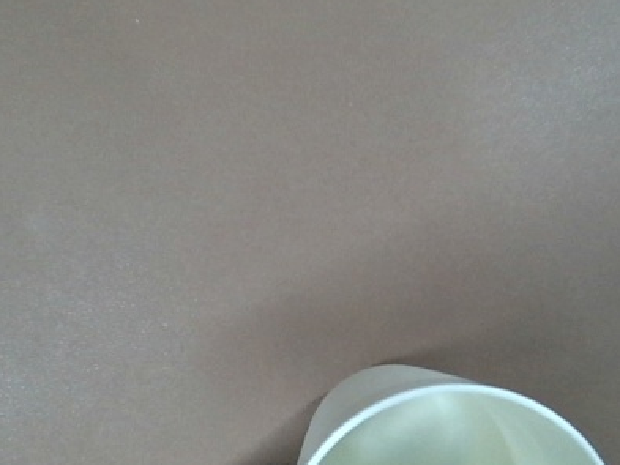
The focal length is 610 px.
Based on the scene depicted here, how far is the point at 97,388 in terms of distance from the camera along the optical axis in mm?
209

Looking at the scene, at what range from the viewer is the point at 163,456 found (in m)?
0.206

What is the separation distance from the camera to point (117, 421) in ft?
0.679

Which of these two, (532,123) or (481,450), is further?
(532,123)

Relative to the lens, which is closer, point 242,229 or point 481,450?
point 481,450

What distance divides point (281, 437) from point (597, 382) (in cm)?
11.7

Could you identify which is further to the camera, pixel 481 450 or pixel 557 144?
pixel 557 144

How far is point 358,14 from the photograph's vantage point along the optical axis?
0.768 feet

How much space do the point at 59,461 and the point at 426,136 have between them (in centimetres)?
17.3

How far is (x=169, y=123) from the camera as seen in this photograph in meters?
0.225

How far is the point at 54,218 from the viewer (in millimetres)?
217

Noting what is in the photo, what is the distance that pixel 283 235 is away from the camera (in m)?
0.220

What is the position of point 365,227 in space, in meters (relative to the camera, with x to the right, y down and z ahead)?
(0.020, -0.001, 0.222)

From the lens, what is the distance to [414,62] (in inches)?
9.14

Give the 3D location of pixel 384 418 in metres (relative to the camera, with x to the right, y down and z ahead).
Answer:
(0.025, 0.063, 0.201)

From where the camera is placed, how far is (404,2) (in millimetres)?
236

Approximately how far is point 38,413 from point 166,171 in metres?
0.095

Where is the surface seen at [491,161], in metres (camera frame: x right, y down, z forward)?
(0.067, -0.026, 0.228)

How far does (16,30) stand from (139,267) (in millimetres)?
95

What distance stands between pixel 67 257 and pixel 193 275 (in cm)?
4.4

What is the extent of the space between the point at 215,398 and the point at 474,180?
0.400ft
